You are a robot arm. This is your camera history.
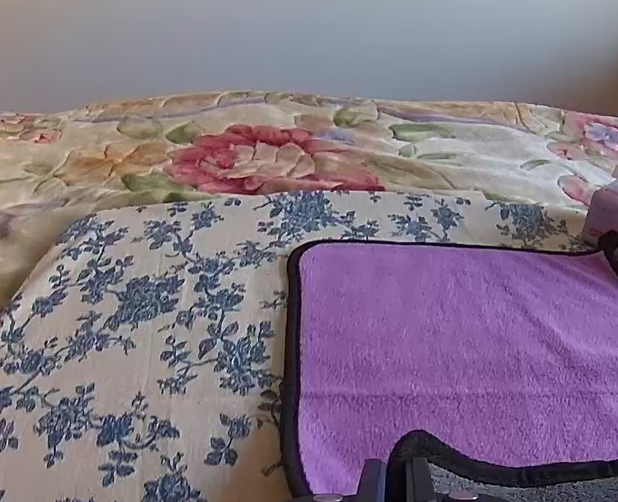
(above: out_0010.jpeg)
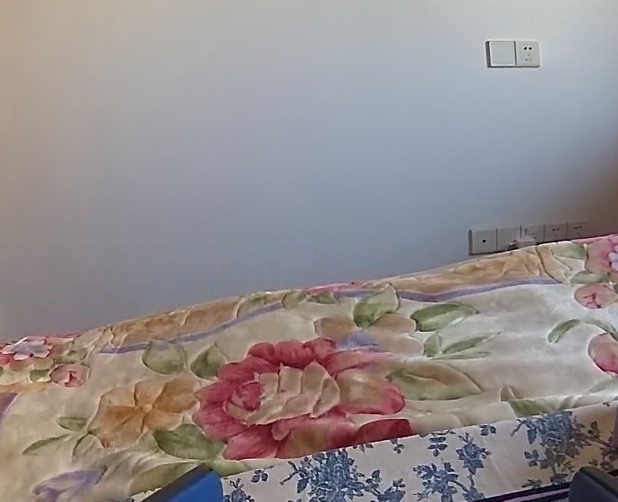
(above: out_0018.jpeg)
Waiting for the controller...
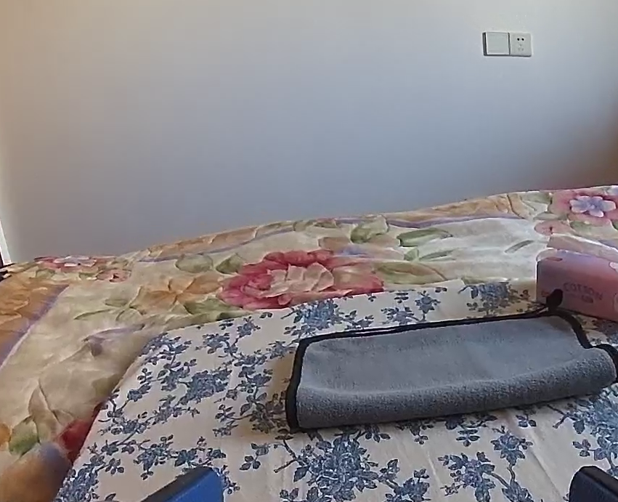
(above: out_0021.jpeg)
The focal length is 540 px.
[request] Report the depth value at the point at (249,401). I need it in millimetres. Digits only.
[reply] 507
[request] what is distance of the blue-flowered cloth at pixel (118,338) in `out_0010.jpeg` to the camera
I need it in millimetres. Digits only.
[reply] 336
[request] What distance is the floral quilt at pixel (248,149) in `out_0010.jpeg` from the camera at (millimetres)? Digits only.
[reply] 743
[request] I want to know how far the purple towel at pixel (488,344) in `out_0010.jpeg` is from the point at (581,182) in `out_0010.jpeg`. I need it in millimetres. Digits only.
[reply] 496
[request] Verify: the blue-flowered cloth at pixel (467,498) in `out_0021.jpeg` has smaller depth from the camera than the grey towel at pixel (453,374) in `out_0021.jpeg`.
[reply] yes
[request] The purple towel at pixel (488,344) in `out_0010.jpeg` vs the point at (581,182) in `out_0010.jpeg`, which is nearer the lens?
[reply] purple towel at pixel (488,344) in `out_0010.jpeg`
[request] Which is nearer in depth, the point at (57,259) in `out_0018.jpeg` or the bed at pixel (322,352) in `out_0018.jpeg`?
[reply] bed at pixel (322,352) in `out_0018.jpeg`
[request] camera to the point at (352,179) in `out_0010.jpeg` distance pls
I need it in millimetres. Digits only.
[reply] 656
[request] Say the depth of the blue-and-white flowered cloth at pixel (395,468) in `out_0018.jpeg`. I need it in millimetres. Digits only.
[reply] 479
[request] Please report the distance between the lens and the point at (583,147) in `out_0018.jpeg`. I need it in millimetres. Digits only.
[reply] 1628
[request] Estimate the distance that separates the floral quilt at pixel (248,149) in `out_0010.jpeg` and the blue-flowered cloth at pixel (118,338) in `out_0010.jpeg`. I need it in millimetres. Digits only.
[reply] 453
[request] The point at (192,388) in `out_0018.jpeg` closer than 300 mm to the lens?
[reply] no
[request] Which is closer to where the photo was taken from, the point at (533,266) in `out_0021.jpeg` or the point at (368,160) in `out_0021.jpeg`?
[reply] point at (533,266) in `out_0021.jpeg`
